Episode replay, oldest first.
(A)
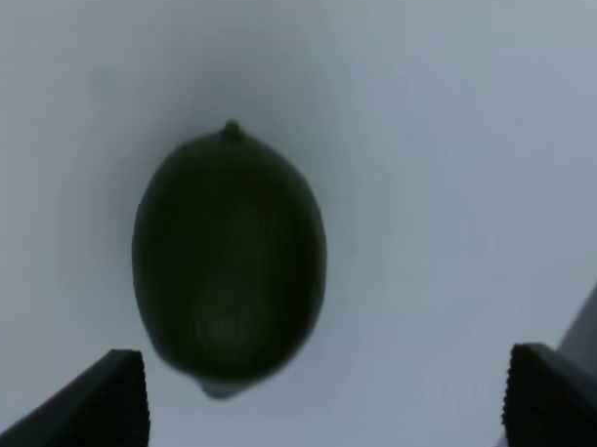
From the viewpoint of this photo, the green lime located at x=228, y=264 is 15.4 centimeters away.
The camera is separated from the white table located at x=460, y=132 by 21.8 centimeters.
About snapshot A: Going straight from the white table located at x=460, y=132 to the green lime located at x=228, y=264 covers 11.0 centimeters.
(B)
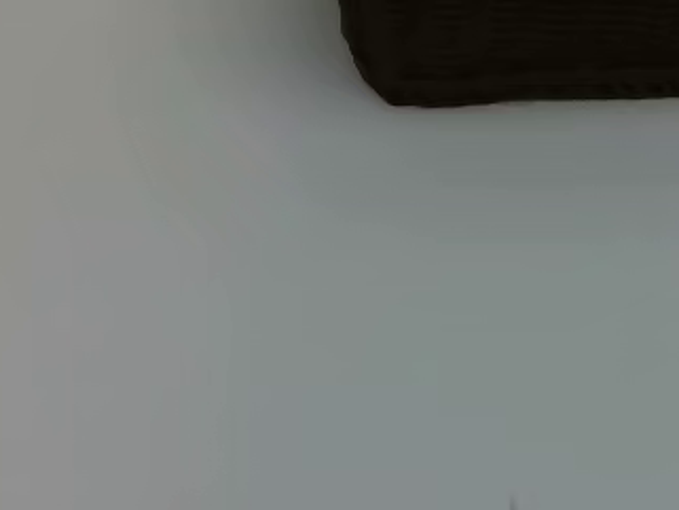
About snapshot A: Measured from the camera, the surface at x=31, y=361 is 22.2 centimeters away.
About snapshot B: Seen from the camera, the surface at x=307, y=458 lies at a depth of 43.3 centimeters.
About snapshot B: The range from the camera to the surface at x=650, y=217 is 50.4 centimeters.
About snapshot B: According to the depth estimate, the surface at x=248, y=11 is 57.7 centimeters from the camera.
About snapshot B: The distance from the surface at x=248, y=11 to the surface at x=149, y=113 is 7.3 centimeters.
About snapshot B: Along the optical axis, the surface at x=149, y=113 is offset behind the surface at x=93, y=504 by 11.5 centimeters.
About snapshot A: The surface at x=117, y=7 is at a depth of 19.7 centimeters.
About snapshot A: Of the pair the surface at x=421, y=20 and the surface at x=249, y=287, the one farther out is the surface at x=421, y=20.
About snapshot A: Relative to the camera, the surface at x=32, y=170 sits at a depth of 20.6 centimeters.
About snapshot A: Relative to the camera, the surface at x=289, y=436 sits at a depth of 24.0 centimeters.
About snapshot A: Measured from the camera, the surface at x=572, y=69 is 21.6 centimeters away.
